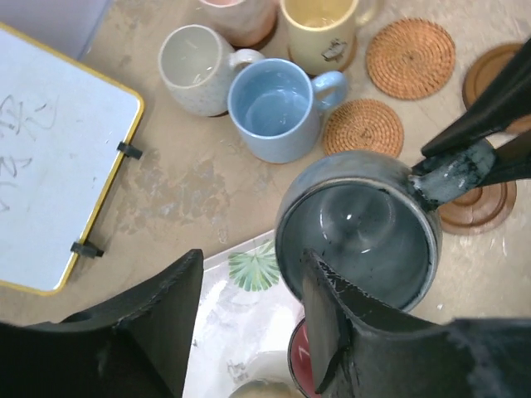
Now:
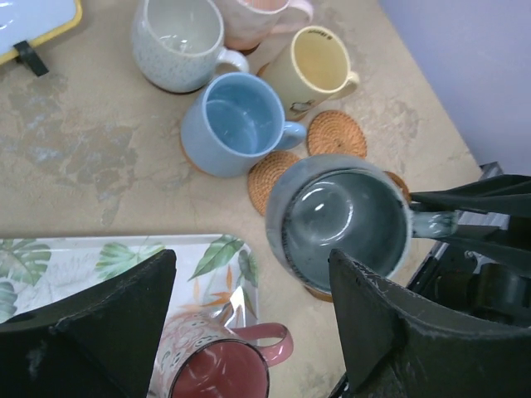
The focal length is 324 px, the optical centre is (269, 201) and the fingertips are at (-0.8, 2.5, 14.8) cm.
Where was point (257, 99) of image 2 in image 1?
[279, 74]
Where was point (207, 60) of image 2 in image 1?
[220, 74]
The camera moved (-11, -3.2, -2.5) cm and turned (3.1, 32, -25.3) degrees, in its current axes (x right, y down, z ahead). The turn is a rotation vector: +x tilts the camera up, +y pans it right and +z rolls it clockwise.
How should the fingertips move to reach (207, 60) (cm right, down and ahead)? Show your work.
In image 1: (220, 74)
Lens distortion: small
Corrected for the turn = (220, 74) rotated by (-3.1, -32, 25.3) degrees = (82, 13)
Disparity in x = 82 - 207 = -125 px
Pixels from centre = 82 - 269 = -187 px
Depth = (focal length * move right - pixels from centre * move ahead) / disparity = (324 * (-11) - (-187) * (-2.5)) / (-125) = (-3564 - 467.5) / (-125) = -4031.5 / (-125) = 32.3 cm
Right of the camera: about -6.3 cm
Down from the camera: about -14.2 cm
From the fingertips = (right, down, depth) - fingertips = (-6.3, -14.2, 32.3) - (-0.8, 2.5, 14.8) = (-5.5, -16.7, 17.5) cm
Between the fingers? no
